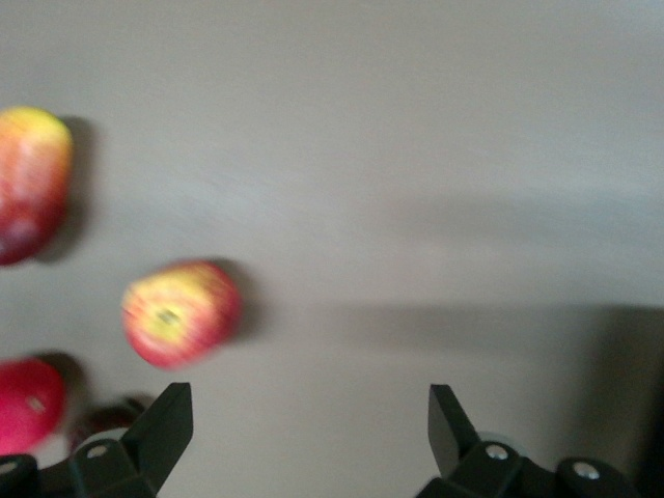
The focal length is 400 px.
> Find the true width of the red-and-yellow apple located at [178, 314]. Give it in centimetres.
around 7.5 centimetres
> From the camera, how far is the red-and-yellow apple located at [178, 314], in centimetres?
around 25.2 centimetres
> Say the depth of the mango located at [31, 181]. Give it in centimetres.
around 27.5 centimetres
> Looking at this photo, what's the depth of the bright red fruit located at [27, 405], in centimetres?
around 28.7 centimetres
